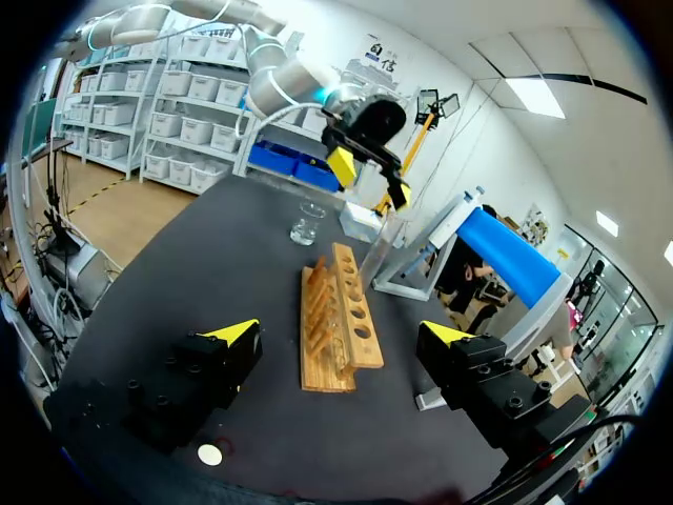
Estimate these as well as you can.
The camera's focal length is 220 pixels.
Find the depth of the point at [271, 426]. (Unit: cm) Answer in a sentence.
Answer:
Its depth is about 16.9 centimeters.
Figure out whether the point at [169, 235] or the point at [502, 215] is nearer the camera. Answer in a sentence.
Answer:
The point at [169, 235] sits closer.
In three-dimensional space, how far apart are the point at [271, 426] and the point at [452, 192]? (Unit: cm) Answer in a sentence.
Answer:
I get 311.9 centimeters.
